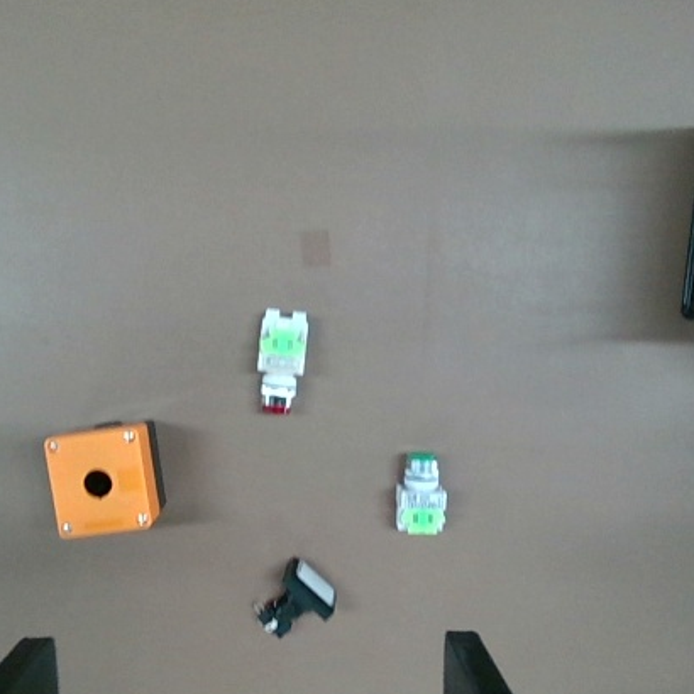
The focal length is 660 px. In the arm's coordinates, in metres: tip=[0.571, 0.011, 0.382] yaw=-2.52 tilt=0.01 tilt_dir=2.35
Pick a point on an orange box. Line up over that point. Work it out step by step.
Orange box: at (105, 471)
Where the gripper would land: (283, 428)
Error right in the image ≈ -0.131 m
Error up in the image ≈ -0.020 m
Image right, in the arm's axes = (cos(yaw), sin(yaw)) = (cos(-2.52), sin(-2.52)) = (-0.813, -0.582)
Image up, in the arm's axes = (-sin(yaw), cos(yaw)) = (0.582, -0.813)
Move = error right · image right + error up · image up = -0.131 · (-0.813, -0.582) + (-0.020) · (0.582, -0.813) = (0.095, 0.093) m
New position = tip + move = (0.571, 0.011) + (0.095, 0.093) = (0.666, 0.104) m
Length of the move = √(0.095² + 0.093²) = 0.133 m
Lined up already (within 0.02 m)? 0.133 ≥ 0.02, so no
